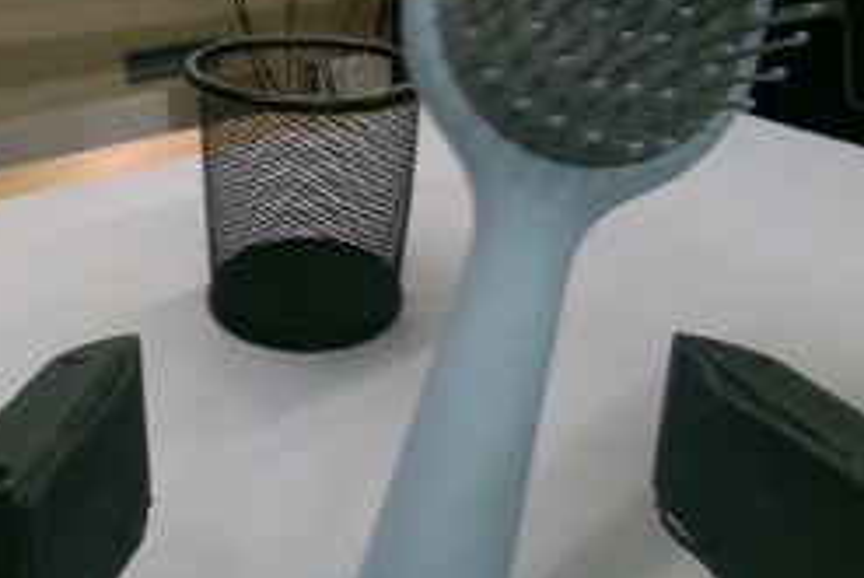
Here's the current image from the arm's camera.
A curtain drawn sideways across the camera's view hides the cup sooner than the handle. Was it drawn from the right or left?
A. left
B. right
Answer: A
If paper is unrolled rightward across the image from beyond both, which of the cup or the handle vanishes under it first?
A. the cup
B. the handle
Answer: A
